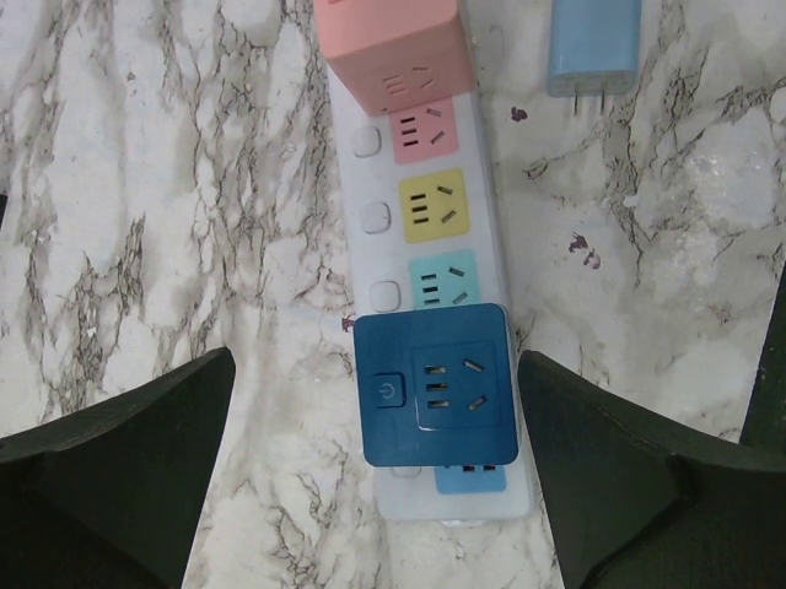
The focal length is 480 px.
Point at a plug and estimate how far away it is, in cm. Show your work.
Location: (593, 52)
Edges: (550, 55), (637, 58)
Apparent size = √((637 - 550)² + (58 - 55)²) = 87 px
Real size ≈ 4.0 cm
Depth = focal length · real size / apparent size = 480 · 4.0 / 87 = 22.1 cm
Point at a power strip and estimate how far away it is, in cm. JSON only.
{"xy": [410, 153], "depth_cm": 25.0}
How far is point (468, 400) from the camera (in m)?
0.177
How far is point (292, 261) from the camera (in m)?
0.299
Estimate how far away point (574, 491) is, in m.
0.104
